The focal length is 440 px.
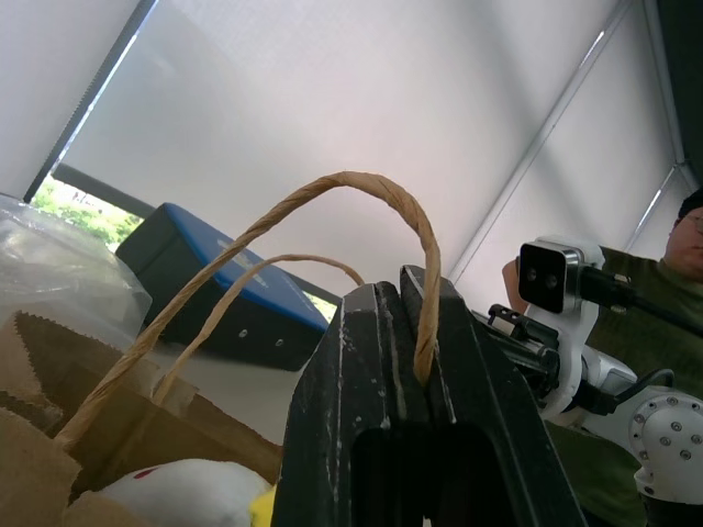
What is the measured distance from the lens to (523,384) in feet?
0.202

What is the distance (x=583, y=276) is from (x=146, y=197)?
0.803 metres

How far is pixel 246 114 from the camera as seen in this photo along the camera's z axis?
0.912 metres

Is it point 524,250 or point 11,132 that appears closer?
point 524,250

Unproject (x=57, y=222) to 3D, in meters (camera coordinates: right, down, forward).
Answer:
(-0.306, -0.041, 0.445)

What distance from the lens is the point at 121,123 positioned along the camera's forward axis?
763mm

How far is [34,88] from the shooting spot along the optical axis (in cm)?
61.6

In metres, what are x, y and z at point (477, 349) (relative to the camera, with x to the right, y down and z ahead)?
(0.018, 0.013, 0.065)

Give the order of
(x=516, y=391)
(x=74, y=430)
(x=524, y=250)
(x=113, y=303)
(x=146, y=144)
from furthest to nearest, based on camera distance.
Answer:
(x=146, y=144) > (x=113, y=303) > (x=524, y=250) > (x=74, y=430) > (x=516, y=391)

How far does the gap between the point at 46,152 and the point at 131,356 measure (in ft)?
2.290

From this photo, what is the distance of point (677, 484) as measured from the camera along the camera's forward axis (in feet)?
0.893

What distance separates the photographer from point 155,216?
0.574m

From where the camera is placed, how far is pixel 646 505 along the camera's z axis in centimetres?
29.5

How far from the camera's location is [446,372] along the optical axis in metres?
0.060

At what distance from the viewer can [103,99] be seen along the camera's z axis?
73.1 centimetres

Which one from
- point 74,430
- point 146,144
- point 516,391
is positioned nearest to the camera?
point 516,391

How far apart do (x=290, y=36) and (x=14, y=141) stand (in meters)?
0.548

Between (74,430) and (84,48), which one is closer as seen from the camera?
(74,430)

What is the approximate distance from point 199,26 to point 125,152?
26.6cm

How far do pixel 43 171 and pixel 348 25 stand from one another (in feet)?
2.278

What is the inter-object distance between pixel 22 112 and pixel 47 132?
51mm

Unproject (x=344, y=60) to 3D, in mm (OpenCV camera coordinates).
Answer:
(-21, -472, 1015)

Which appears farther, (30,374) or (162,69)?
(162,69)
